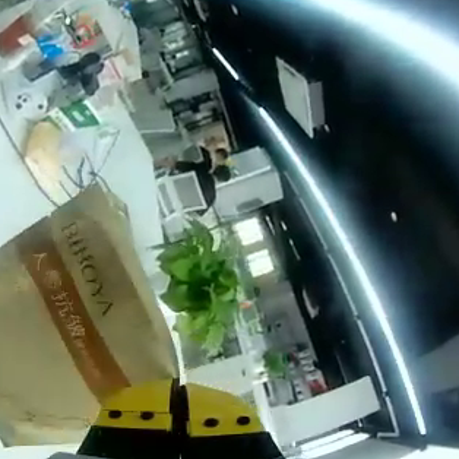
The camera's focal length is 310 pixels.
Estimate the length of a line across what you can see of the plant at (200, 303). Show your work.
True span ~ 39.1 cm
Edge pixels: (194, 221), (205, 352)
Span in pixels = sqrt((205 - 194)**2 + (352 - 221)**2) = 131 px
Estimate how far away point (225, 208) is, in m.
5.42
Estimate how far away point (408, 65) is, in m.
1.77
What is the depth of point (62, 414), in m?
0.14
